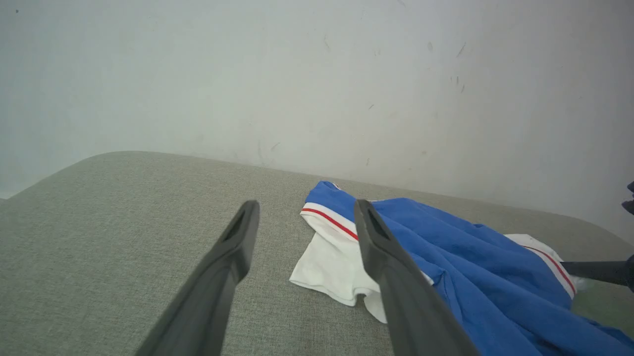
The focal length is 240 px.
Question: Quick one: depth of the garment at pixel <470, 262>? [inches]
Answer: Relative to the camera, the garment at pixel <470, 262> sits at a depth of 9.9 inches.

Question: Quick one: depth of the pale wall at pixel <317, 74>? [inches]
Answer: Relative to the camera, the pale wall at pixel <317, 74> sits at a depth of 19.8 inches.

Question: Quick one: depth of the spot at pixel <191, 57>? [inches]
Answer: Relative to the camera, the spot at pixel <191, 57> sits at a depth of 19.5 inches.

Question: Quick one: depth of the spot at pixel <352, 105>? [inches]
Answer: Relative to the camera, the spot at pixel <352, 105> sits at a depth of 21.0 inches.

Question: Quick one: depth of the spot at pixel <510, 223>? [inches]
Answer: Relative to the camera, the spot at pixel <510, 223> sits at a depth of 15.9 inches.

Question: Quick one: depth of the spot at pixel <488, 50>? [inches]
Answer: Relative to the camera, the spot at pixel <488, 50> sits at a depth of 18.3 inches.

